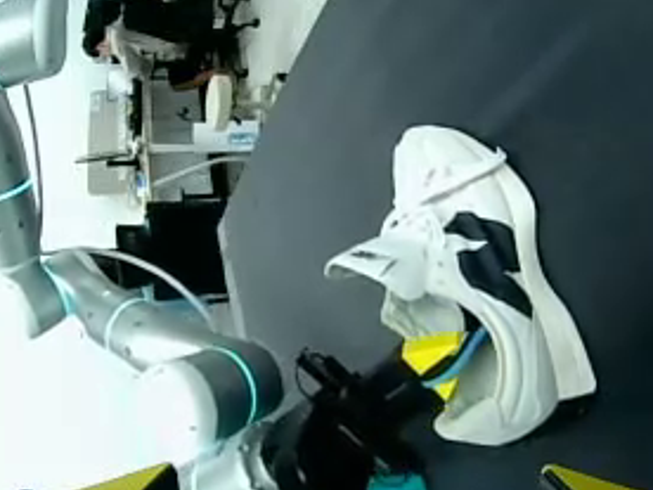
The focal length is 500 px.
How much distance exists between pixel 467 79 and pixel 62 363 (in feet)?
10.73

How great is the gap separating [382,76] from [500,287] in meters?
0.33

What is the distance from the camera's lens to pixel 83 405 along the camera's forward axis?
2.89m

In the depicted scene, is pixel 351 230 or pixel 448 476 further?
pixel 351 230

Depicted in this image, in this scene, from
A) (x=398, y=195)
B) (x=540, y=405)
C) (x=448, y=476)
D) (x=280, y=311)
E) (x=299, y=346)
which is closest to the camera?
(x=540, y=405)

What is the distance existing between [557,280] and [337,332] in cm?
40.2

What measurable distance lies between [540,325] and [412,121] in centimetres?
27.2

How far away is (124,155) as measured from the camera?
347.8 cm

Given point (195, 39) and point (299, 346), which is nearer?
point (299, 346)

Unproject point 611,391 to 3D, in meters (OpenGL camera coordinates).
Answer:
(0.211, -0.106, -0.316)

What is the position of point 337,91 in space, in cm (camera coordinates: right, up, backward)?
(1.3, 21.4, -67.3)

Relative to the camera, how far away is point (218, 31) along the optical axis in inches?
140.53

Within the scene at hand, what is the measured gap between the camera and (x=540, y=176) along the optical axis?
37.6cm

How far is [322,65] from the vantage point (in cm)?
71.2

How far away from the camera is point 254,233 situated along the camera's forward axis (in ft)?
3.40

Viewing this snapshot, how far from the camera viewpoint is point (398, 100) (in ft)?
1.79

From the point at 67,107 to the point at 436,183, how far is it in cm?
409.3

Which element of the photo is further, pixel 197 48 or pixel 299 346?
pixel 197 48

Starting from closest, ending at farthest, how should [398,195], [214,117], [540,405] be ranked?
[540,405] < [398,195] < [214,117]

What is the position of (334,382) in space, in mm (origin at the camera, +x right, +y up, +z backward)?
(6, -102, -364)

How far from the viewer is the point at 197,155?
349.1cm

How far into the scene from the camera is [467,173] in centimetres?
38.3

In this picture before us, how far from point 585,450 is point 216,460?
1.044 feet
